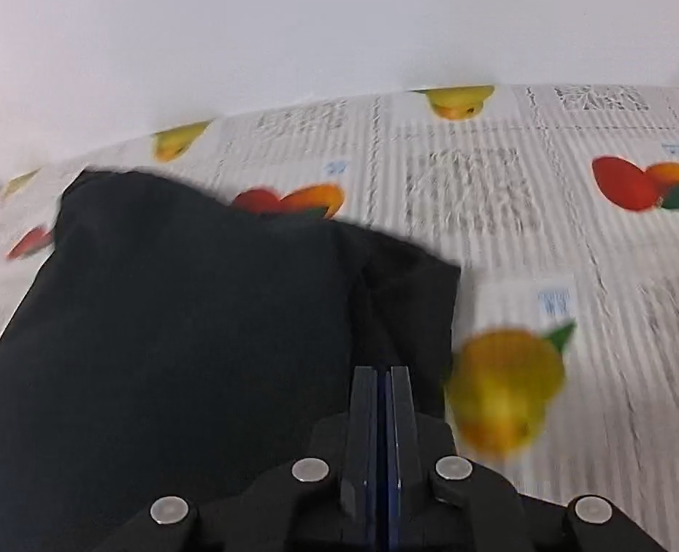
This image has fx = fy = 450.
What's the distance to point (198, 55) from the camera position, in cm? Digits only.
33.4
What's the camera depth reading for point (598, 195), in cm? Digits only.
23.7
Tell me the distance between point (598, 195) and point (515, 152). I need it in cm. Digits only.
6.4
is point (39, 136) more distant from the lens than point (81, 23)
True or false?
True.
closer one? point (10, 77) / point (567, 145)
point (567, 145)
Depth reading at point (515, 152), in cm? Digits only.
27.4
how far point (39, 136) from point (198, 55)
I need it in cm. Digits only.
23.7
